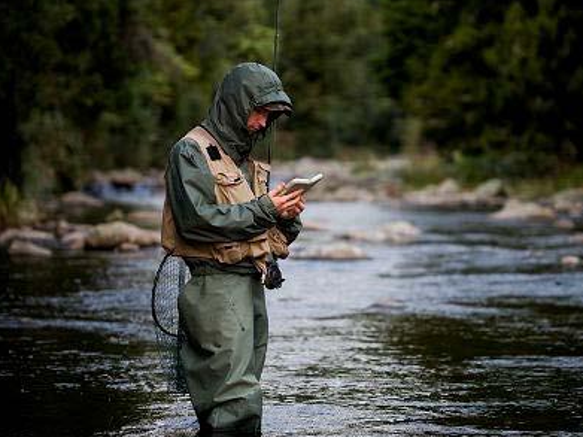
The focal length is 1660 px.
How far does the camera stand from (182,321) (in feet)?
29.9

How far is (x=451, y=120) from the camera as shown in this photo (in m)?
54.7

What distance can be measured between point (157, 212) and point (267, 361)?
2504cm

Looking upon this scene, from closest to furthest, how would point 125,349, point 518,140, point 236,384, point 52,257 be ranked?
point 236,384
point 125,349
point 52,257
point 518,140

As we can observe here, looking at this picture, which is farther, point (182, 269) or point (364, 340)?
point (364, 340)

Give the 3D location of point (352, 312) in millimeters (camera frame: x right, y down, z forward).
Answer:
(623, 958, 16908)

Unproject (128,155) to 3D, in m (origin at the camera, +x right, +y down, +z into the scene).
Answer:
(-6.18, -2.38, 63.43)

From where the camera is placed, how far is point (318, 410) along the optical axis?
1036 cm

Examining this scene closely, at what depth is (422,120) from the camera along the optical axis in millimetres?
59066

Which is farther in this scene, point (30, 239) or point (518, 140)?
point (518, 140)

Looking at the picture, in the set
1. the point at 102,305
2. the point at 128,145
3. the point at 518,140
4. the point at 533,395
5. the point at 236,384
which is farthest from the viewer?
the point at 128,145

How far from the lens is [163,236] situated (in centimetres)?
910

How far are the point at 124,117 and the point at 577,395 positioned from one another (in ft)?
152

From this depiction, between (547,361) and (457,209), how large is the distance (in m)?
29.2

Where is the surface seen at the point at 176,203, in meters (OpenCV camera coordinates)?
(-0.61, -0.08, 8.93)

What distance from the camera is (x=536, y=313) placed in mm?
16404

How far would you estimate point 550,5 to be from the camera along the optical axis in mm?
47403

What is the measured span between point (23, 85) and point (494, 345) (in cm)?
1684

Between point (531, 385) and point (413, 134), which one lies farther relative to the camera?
point (413, 134)

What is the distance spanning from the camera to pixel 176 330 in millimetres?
9709

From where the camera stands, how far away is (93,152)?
184 feet

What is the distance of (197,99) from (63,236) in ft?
159

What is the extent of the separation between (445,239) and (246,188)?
1990 cm
